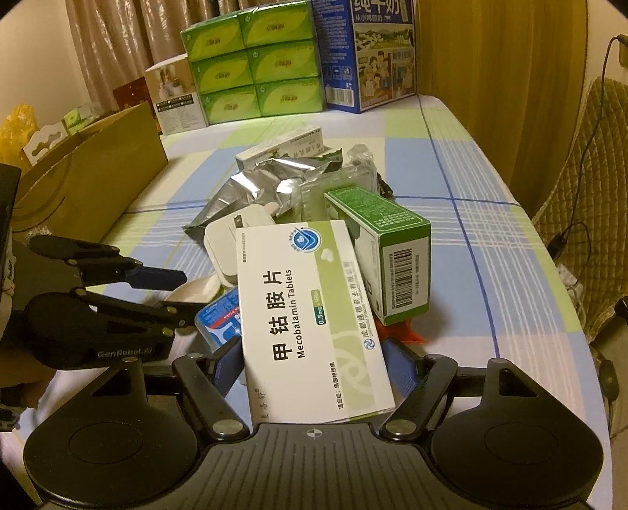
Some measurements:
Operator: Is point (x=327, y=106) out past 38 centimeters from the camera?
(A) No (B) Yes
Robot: B
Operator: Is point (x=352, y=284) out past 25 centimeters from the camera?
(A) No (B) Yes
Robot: A
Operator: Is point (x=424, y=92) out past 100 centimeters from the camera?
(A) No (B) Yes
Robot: A
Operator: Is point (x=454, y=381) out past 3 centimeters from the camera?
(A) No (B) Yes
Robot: B
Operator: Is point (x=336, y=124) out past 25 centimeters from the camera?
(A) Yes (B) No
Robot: A
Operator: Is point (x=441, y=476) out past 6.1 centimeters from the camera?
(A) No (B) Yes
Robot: A
